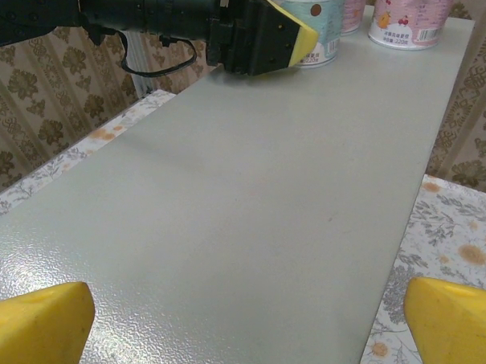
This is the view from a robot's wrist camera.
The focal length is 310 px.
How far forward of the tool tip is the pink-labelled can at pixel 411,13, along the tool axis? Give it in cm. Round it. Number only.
27
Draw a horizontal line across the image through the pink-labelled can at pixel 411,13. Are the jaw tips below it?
yes
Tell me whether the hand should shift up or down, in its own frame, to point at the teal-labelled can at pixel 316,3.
up
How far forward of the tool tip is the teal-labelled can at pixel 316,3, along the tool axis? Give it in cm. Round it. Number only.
24
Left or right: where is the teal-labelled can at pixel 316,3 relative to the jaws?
right
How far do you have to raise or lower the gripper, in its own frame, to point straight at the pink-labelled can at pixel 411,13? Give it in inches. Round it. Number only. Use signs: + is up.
3
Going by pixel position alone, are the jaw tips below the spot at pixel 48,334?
no
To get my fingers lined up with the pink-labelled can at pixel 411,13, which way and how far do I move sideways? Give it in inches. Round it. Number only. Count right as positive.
6
